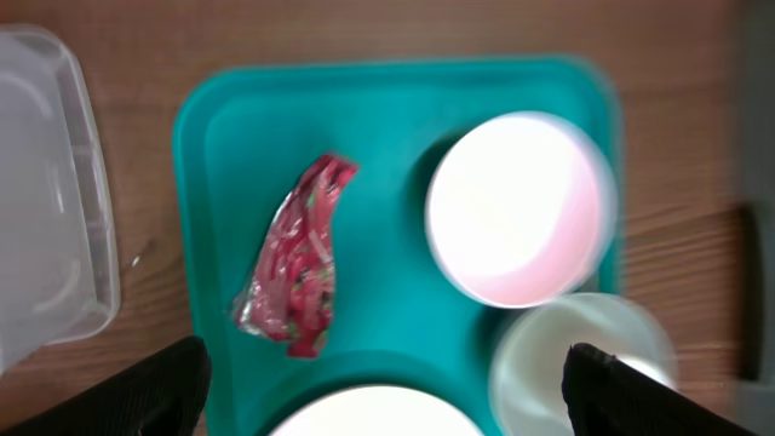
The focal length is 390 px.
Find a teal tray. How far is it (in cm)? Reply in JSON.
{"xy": [380, 113], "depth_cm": 27.3}
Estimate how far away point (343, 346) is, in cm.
28.3
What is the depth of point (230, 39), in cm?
25.6
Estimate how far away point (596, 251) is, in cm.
25.3
